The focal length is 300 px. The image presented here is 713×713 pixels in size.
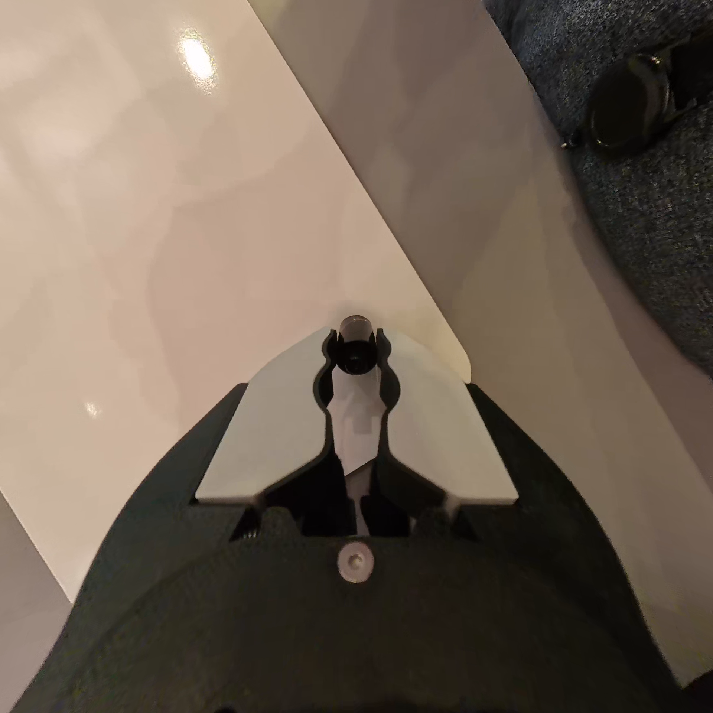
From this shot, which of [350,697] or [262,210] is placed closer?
[350,697]

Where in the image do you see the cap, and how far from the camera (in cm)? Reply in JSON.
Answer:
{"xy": [354, 357], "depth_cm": 12.2}

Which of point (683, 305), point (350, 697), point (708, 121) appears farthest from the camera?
point (683, 305)

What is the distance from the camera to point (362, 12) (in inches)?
5.90

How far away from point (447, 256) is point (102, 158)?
177 millimetres

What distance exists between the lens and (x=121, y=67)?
14.7 centimetres

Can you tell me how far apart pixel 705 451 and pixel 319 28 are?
0.29m

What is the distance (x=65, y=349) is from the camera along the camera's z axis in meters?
0.15

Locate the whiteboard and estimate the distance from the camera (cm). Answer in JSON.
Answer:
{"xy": [154, 193], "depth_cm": 14.8}

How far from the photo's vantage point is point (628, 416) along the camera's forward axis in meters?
0.15

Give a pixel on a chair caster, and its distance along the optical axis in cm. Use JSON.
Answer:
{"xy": [617, 111], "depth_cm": 11.0}

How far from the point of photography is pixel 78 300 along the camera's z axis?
0.482ft

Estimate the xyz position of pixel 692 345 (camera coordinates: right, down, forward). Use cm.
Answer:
(16.0, -0.5, 14.3)

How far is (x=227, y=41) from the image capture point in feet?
0.49

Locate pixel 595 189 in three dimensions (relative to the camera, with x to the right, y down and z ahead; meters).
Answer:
(0.111, -0.078, 0.139)

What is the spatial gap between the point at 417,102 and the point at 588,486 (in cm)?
21.0

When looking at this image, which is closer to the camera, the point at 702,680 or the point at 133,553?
the point at 133,553

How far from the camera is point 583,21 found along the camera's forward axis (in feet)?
0.39

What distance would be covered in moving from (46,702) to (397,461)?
0.06 meters

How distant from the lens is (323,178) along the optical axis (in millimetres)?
149
